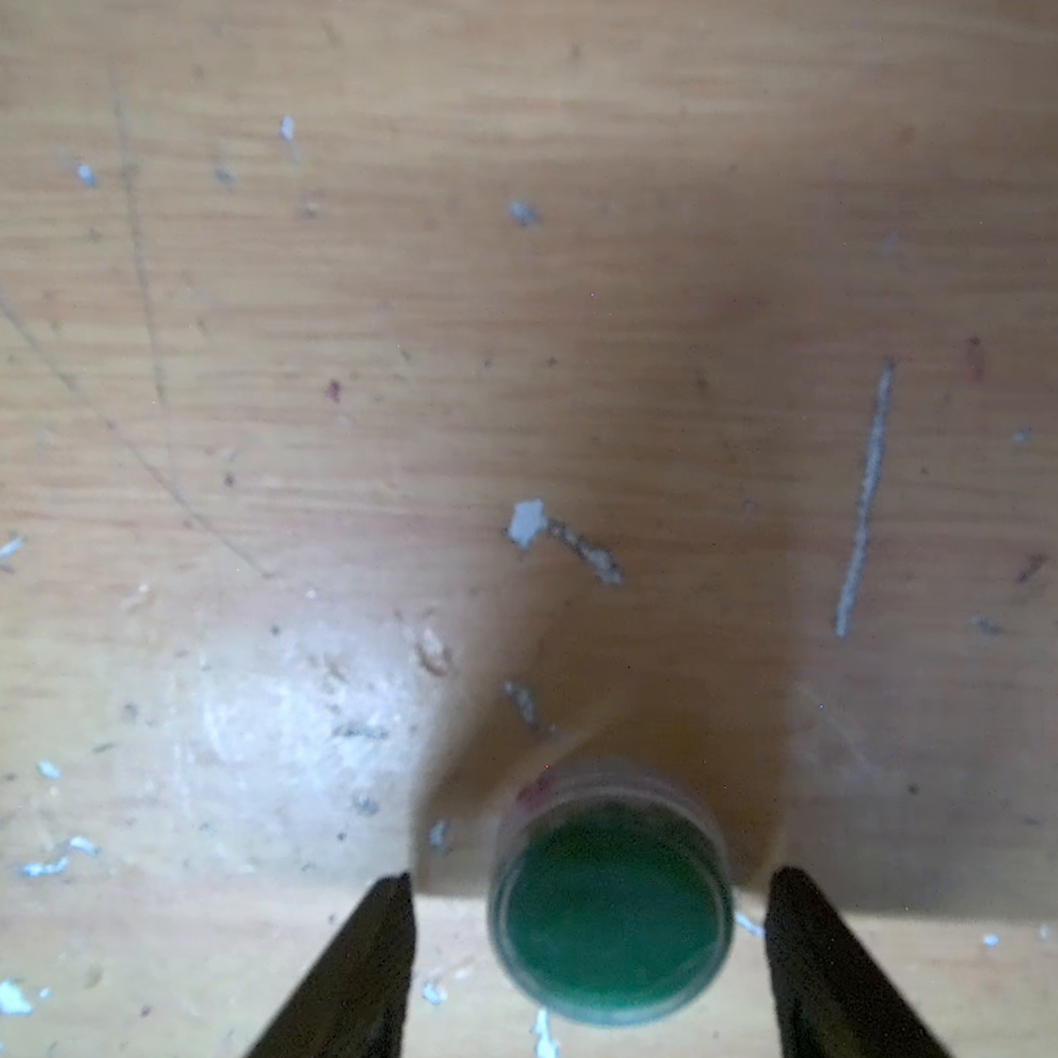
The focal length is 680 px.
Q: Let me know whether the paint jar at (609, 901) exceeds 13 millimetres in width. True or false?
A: true
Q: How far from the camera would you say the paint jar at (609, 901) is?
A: 8.4 centimetres
